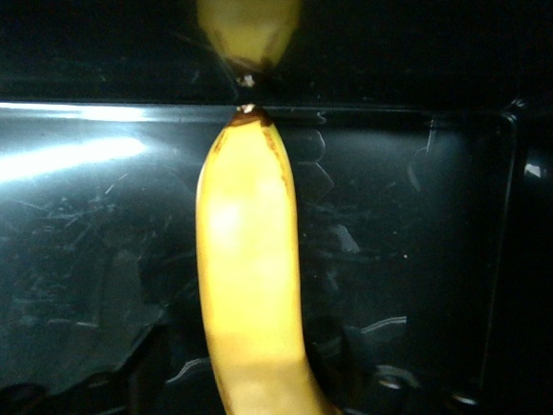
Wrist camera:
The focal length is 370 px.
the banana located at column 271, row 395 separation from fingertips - 4.2 centimetres
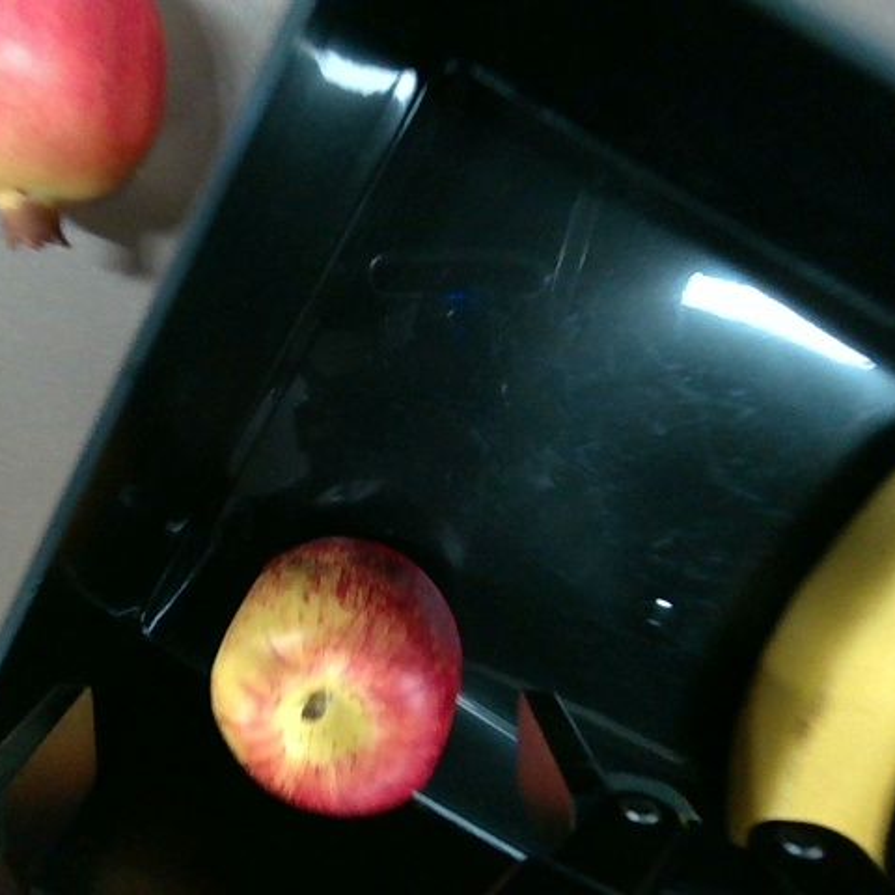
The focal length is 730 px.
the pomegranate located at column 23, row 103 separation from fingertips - 15.9 centimetres
